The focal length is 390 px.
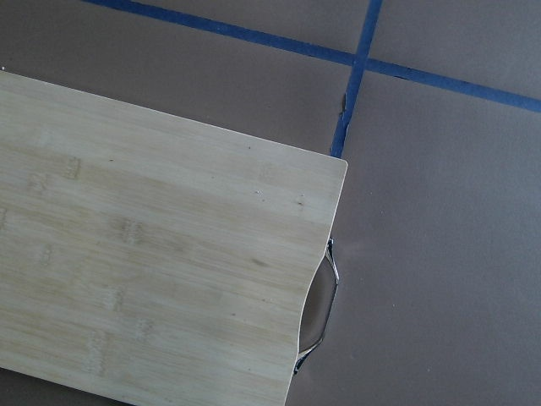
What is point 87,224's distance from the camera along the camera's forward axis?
1.042ft

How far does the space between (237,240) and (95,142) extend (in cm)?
14.1

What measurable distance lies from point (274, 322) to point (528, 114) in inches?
10.88

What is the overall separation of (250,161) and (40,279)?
196 millimetres

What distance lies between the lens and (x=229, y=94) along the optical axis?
0.334 m

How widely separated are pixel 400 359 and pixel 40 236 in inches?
12.45

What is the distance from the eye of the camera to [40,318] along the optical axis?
1.040ft

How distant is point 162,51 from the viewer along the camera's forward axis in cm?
33.5

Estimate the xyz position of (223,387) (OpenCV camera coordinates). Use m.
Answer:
(-0.039, 0.150, 0.316)

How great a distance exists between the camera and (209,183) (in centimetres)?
31.9

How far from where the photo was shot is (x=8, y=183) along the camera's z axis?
1.047 feet

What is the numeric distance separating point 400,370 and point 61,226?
1.007 ft

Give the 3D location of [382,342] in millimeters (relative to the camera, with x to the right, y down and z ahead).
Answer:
(94, 120, 332)

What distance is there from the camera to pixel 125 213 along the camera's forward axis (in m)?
0.318

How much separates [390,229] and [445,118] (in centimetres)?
10.5

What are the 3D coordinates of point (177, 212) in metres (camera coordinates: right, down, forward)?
(-0.076, 0.009, 0.318)

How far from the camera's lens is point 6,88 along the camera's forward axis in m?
0.327

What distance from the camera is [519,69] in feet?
1.084
